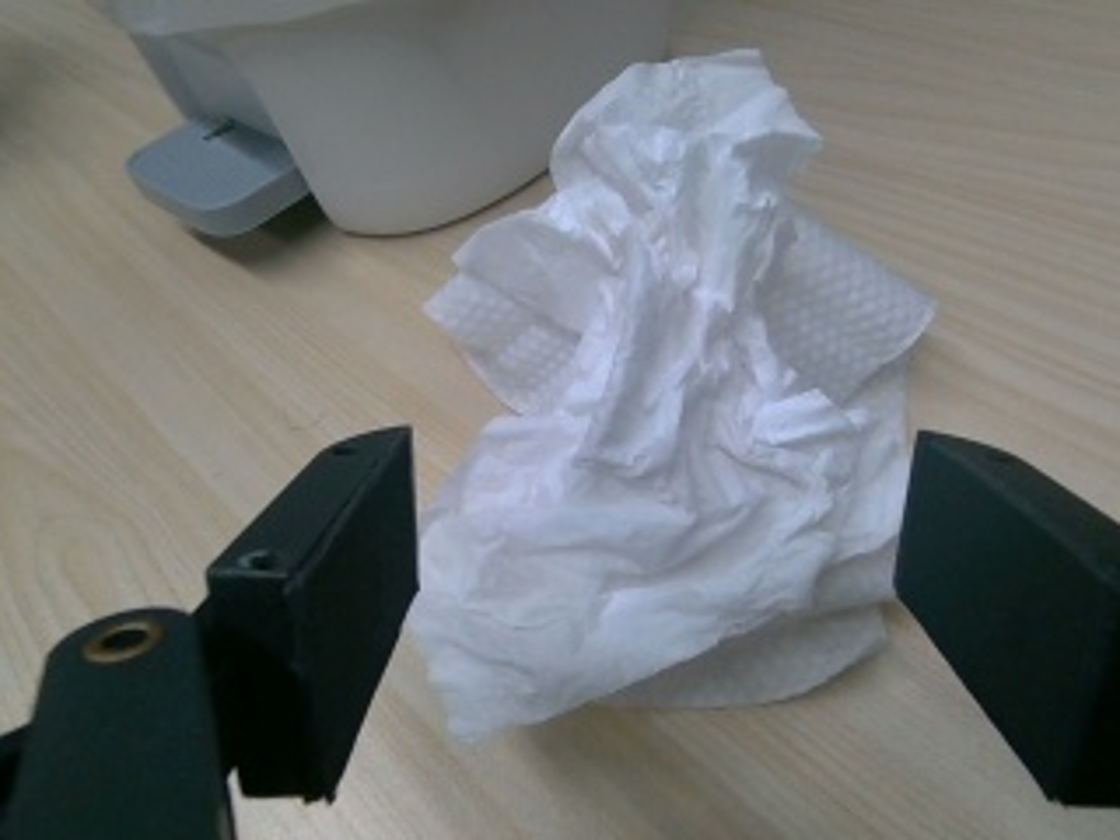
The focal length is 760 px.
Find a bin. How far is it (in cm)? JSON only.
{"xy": [421, 106], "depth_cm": 22.5}
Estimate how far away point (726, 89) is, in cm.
16.4
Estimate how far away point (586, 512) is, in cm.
14.1
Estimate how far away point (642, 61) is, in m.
0.28
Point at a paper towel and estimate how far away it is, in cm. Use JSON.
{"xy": [666, 421], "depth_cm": 14.5}
